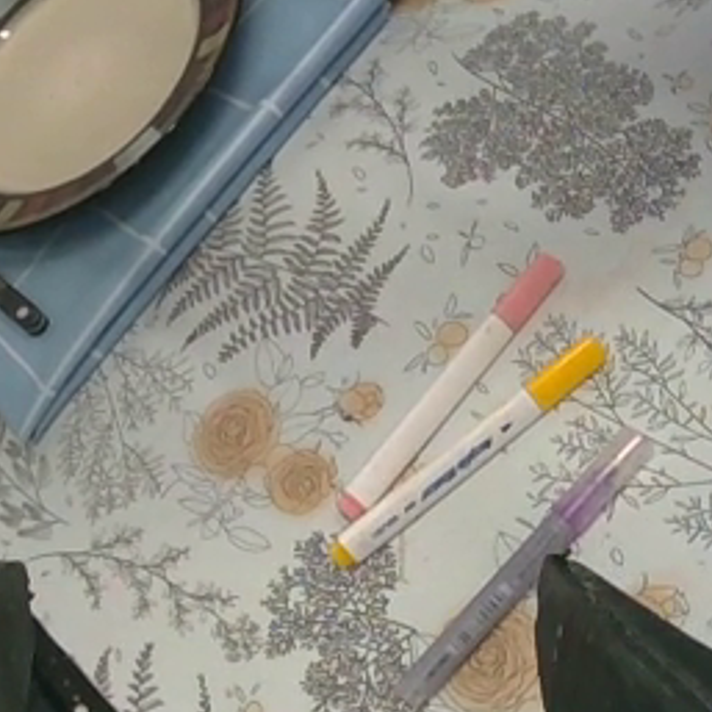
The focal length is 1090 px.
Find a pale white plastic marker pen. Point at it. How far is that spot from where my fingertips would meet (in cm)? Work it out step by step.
Where the fingertips would meet: pixel (284, 584), depth ~ 14.9 cm
Pale white plastic marker pen: pixel (536, 281), depth ~ 40.6 cm
Forward = object depth - fingertip depth = 40.6 - 14.9 = 25.7 cm
Right of the fingertips ~ 9.1 cm
Down from the fingertips ~ -8.0 cm
Distance = sqrt(forward**2 + right**2 + down**2) = sqrt(25.7**2 + 9.1**2 + (-8.0)**2) = 28.4 cm
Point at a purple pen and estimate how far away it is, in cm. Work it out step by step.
Location: (621, 458)
Edge pixels: (400, 699), (644, 438)
Size in the image = sqrt((644 - 400)**2 + (699 - 438)**2) = 357 px
Actual size ~ 12.0 cm
Distance = focal length * actual size / size in the image = 1090 * 12.0 / 357 = 36.6 cm
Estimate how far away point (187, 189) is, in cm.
49.7
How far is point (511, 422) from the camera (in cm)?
39.0
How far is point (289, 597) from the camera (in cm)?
41.0
